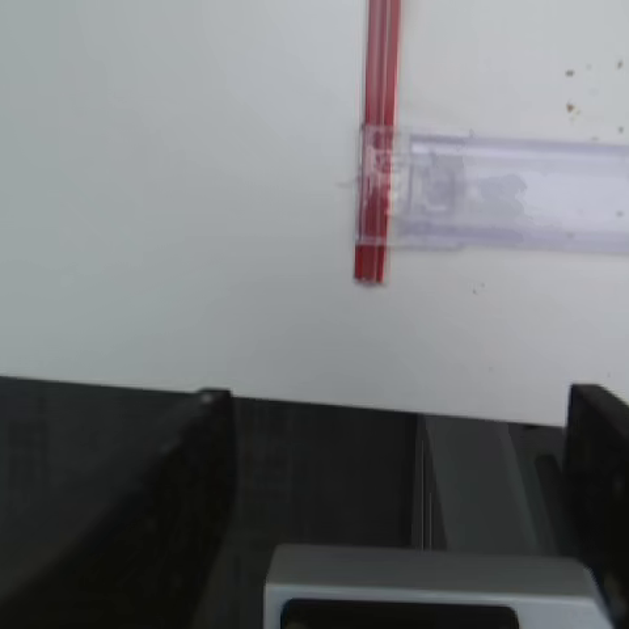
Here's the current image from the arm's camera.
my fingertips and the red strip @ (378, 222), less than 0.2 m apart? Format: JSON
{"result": true}

